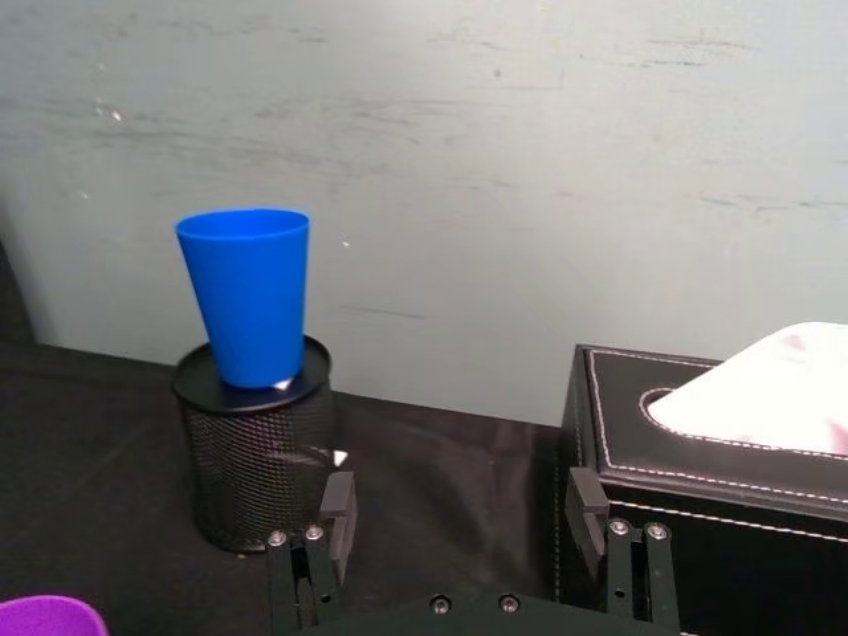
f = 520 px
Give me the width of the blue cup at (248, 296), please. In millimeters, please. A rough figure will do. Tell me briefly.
52 mm
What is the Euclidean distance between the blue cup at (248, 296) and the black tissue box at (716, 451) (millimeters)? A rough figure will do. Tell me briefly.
Somewhere around 228 mm.
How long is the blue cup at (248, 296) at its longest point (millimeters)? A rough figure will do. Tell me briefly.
close to 95 mm
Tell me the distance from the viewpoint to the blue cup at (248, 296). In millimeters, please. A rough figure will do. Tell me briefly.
240 mm.
